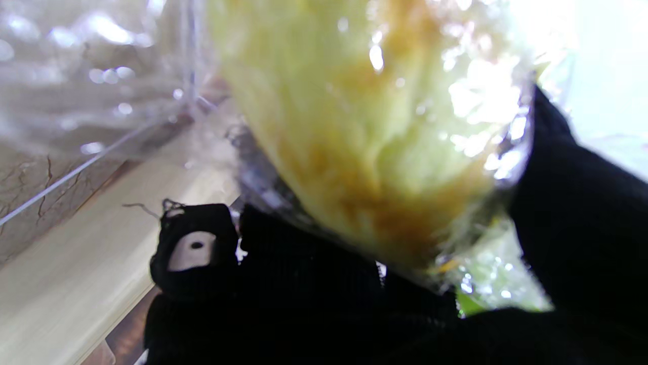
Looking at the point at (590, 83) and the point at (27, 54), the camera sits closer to the point at (27, 54).
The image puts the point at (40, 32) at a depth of 220 mm.
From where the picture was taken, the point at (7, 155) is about 269 mm away.
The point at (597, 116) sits 557 mm from the camera.
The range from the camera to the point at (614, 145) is 545 mm.
